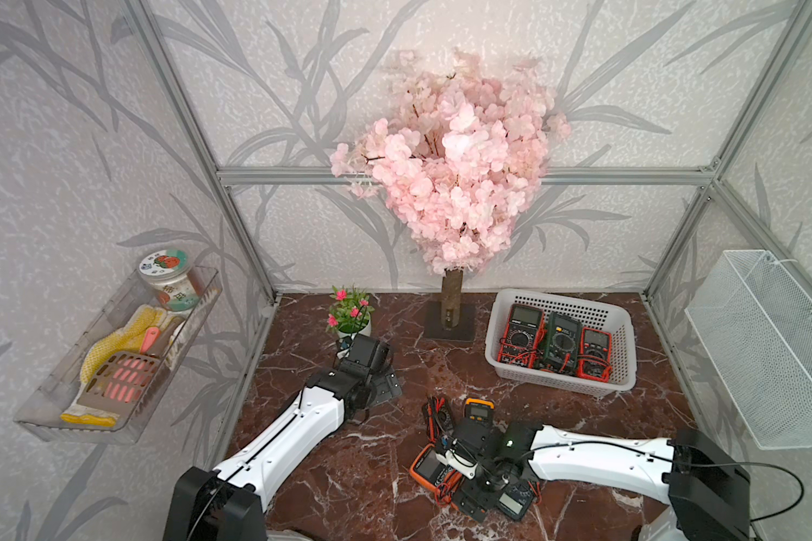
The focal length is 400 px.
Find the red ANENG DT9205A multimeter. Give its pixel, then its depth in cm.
(522, 343), 100.3 cm
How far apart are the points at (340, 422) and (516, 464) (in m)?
0.26
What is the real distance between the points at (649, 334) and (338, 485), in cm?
92.2
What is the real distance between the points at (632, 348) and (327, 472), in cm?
77.1
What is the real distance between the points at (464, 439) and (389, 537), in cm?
32.6
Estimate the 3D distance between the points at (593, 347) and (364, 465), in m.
0.63
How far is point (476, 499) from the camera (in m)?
0.70
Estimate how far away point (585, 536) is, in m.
0.80
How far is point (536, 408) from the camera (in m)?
0.98
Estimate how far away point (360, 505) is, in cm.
83.7
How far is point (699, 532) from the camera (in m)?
0.45
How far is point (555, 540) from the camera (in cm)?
79.5
